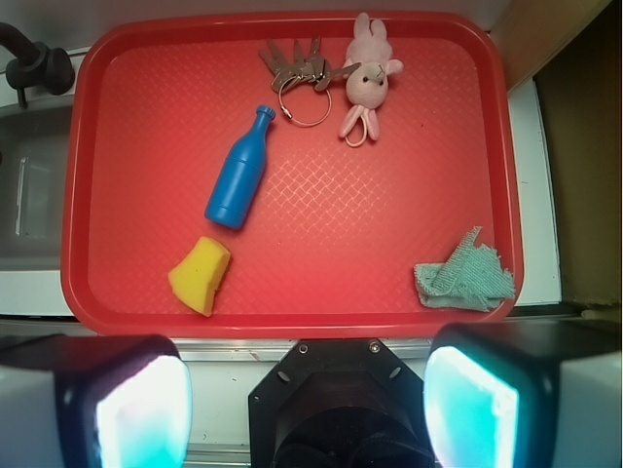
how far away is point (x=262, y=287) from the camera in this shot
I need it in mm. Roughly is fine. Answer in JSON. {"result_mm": 296}
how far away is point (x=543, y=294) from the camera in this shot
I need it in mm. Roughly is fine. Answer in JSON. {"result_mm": 287}
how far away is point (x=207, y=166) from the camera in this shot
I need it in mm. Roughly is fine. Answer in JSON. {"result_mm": 309}
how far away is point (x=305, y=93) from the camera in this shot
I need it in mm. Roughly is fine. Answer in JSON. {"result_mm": 311}
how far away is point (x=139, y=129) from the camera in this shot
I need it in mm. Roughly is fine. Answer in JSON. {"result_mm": 313}
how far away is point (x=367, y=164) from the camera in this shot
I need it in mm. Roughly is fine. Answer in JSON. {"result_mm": 303}
